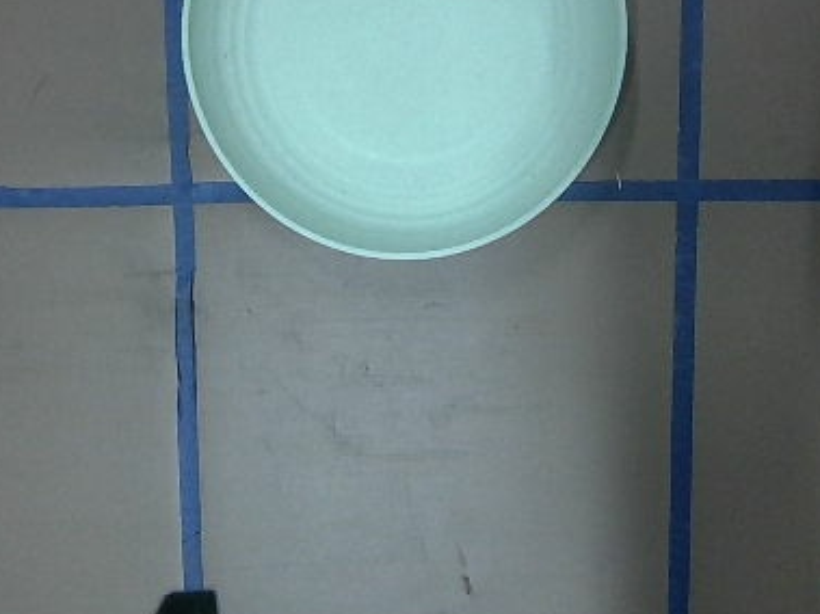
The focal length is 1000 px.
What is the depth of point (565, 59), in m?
0.460
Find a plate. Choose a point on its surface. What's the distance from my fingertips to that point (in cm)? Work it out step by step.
Where the fingertips would meet: at (518, 611), depth ≈ 16.0 cm
Plate: at (403, 22), depth ≈ 46.8 cm
Forward = object depth − fingertip depth = 46.8 − 16.0 = 30.8 cm
Right of the fingertips ≈ -3.1 cm
Down from the fingertips ≈ -16.3 cm
Distance = √(forward² + right² + down²) = √(30.8² + (-3.1)² + (-16.3)²) = 35.0 cm
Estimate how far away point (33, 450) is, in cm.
50.9
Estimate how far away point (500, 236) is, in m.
0.477
